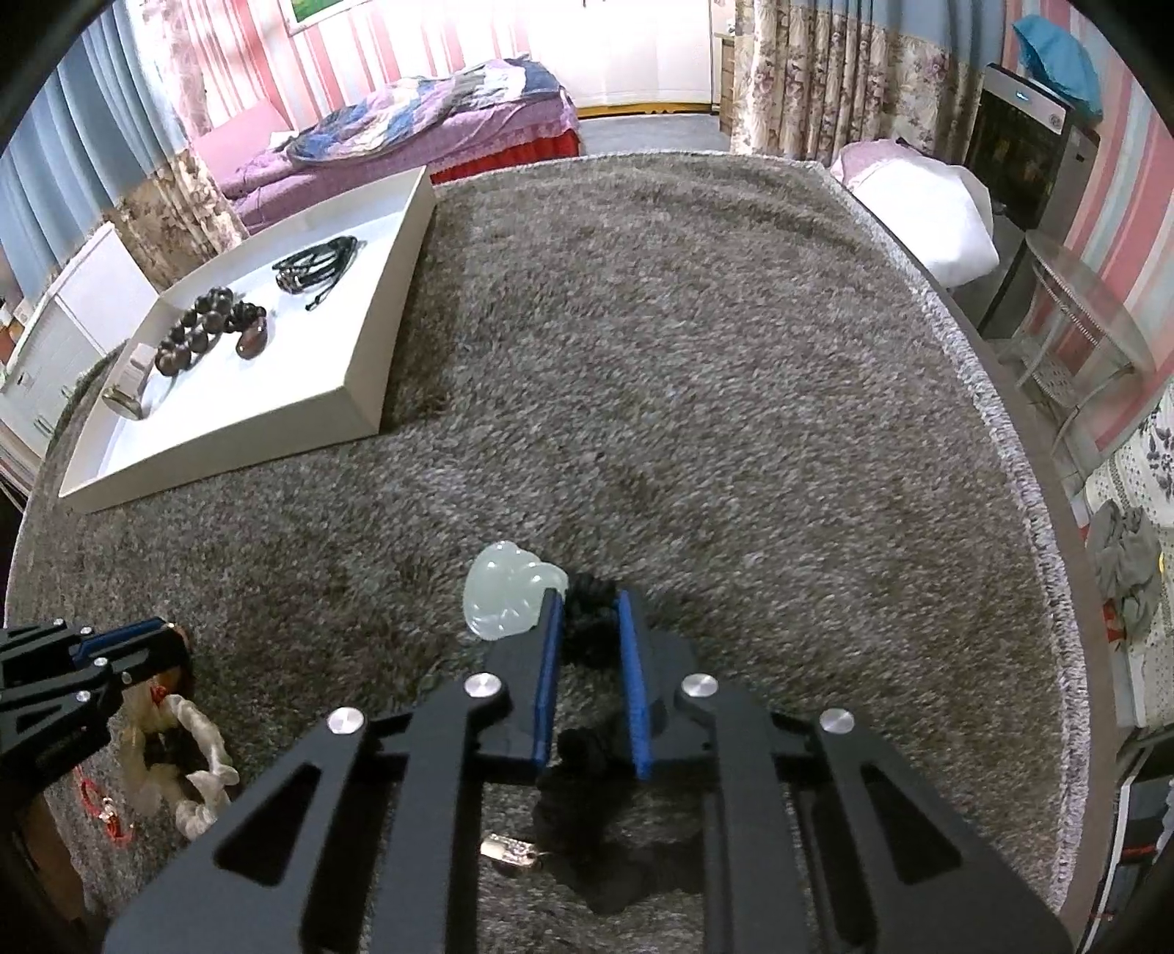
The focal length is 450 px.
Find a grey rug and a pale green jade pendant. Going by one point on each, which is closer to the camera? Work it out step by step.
Grey rug: at (698, 382), depth ≈ 17.8 cm
Pale green jade pendant: at (507, 596), depth ≈ 13.5 cm
Compare the depths: 13.5 < 17.8
Closer to the camera: pale green jade pendant
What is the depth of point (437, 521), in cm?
15.8
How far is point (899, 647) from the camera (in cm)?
11.7
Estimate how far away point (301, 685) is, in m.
0.13
